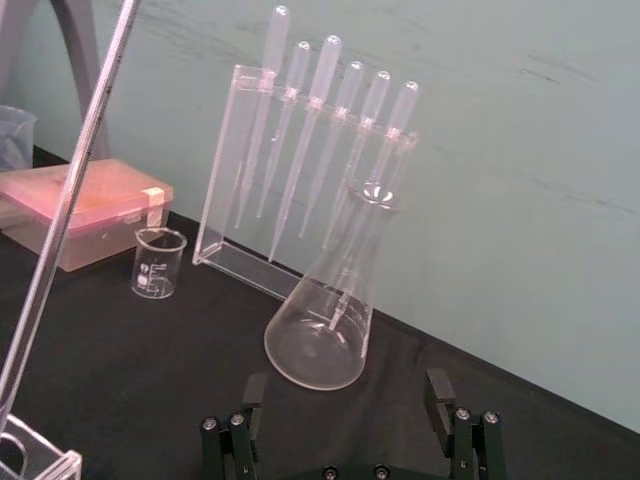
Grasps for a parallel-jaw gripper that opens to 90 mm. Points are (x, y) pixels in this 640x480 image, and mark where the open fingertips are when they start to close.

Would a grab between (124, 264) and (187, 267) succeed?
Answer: Yes

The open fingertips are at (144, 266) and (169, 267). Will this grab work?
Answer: No

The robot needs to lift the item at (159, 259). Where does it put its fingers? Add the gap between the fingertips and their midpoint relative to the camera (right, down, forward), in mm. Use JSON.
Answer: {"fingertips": [[118, 263], [193, 271]], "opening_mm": 60, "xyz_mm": [-142, 18, 334]}

